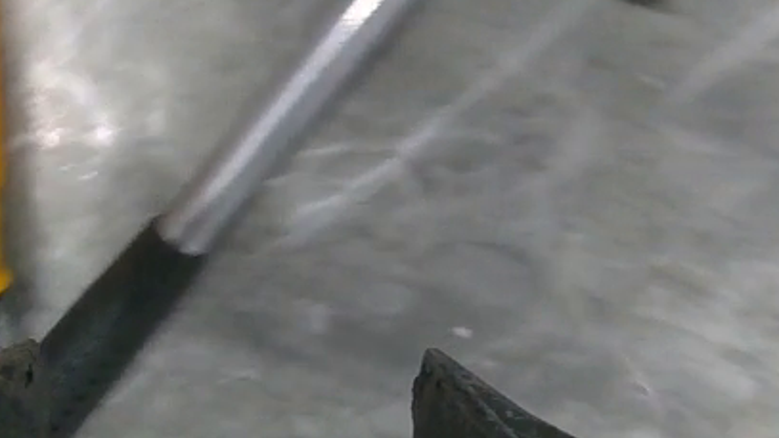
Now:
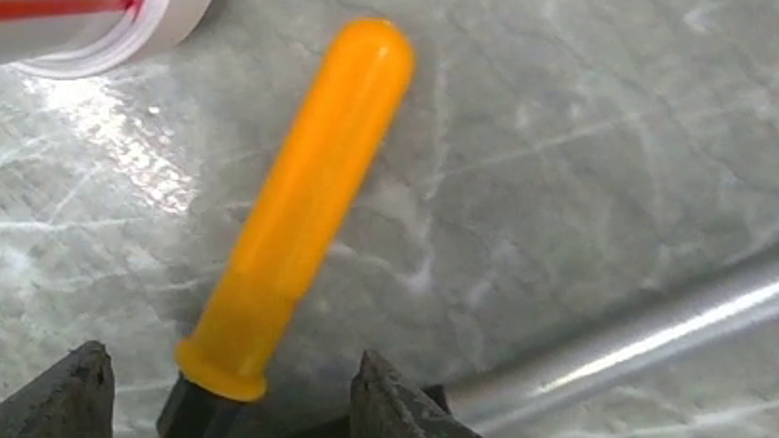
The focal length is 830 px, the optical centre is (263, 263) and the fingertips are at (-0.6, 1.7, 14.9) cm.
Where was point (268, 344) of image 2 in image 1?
out of view
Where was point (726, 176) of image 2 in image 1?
out of view
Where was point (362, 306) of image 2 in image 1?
[72, 178]
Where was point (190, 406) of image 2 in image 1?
out of view
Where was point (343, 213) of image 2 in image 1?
out of view
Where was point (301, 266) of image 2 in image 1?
out of view
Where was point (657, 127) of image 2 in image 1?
out of view
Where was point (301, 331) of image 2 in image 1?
[38, 222]
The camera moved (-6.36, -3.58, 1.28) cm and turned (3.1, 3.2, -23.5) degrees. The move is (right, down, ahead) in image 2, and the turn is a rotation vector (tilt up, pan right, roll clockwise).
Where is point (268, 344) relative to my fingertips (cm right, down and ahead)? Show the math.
Match in image 1: out of view, so can't triangulate
Depth ≈ 15.3 cm
Right of the camera = (x - centre x) * depth / focal length = (268 - 263) * 15.3 / 830 = 0.1 cm
Down from the camera = (y - centre y) * depth / focal length = (344 - 263) * 15.3 / 830 = 1.5 cm
Offset = (right, down, depth) - fingertips = (0.1, 1.5, 15.3) - (-0.6, 1.7, 14.9) = (0.7, -0.2, 0.4) cm
Would the fingertips close on that exact spot? yes
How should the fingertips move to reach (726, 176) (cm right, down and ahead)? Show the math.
Match in image 1: out of view, so can't triangulate
Depth ≈ 15.4 cm
Right of the camera = (x - centre x) * depth / focal length = (726 - 263) * 15.4 / 830 = 8.6 cm
Down from the camera = (y - centre y) * depth / focal length = (176 - 263) * 15.4 / 830 = -1.6 cm
Offset = (right, down, depth) - fingertips = (8.6, -1.6, 15.4) - (-0.6, 1.7, 14.9) = (9.2, -3.3, 0.5) cm
Would the fingertips close on that exact spot? no
